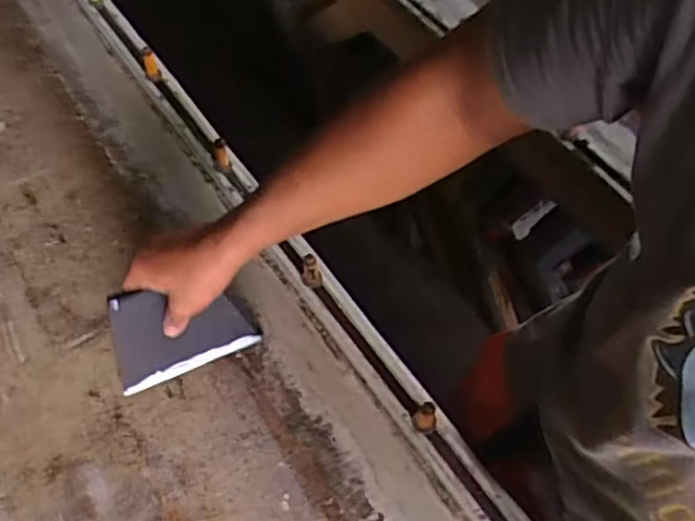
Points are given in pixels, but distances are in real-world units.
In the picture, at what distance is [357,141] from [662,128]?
23.2cm

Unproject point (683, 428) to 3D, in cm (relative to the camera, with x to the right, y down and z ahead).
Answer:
(16.9, 8.5, 34.2)

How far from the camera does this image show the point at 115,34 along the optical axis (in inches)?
34.48

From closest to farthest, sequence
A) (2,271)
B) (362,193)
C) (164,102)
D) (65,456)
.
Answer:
(362,193)
(65,456)
(2,271)
(164,102)

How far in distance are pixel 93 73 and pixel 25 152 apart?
15.4 cm

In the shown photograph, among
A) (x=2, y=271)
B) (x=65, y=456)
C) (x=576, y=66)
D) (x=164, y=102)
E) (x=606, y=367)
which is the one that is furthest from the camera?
(x=164, y=102)

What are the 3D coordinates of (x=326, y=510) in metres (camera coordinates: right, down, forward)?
(-0.020, 0.232, 0.593)

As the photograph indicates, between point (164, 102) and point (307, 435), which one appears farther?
point (164, 102)

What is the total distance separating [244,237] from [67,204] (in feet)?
1.114

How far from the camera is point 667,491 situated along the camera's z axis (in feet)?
1.255

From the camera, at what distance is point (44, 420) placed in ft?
2.078

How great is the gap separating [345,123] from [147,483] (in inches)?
15.27

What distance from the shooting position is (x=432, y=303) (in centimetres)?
156.4

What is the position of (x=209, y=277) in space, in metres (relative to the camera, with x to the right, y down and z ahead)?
(-0.122, 0.015, 0.559)

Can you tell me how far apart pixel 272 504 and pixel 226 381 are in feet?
0.432

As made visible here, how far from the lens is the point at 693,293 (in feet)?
0.986

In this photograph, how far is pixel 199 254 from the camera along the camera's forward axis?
1.797ft

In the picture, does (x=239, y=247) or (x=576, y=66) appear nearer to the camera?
(x=576, y=66)

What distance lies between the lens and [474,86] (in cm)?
46.1

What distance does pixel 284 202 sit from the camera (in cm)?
52.8

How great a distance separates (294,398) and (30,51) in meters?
0.625

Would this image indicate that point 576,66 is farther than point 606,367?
No

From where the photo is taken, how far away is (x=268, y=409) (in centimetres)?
64.2
